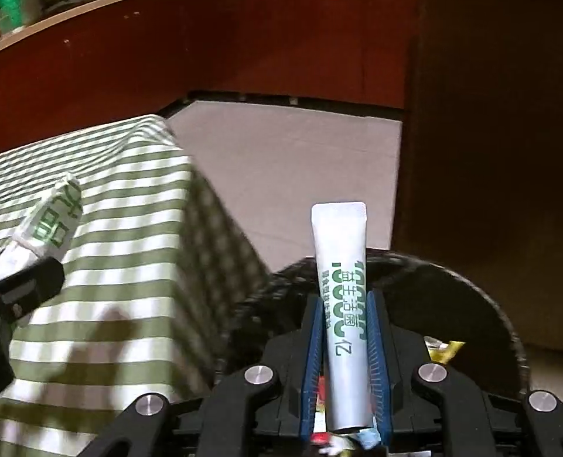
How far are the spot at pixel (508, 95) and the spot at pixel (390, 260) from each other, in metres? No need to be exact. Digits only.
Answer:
0.28
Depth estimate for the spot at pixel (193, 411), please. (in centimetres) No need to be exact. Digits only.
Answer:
8
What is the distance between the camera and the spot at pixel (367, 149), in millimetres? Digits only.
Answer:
1443
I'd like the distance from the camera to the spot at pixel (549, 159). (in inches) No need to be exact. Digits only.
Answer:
15
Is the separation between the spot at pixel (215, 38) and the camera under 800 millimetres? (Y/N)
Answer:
N
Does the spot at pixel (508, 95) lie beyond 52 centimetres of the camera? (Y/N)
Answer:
N
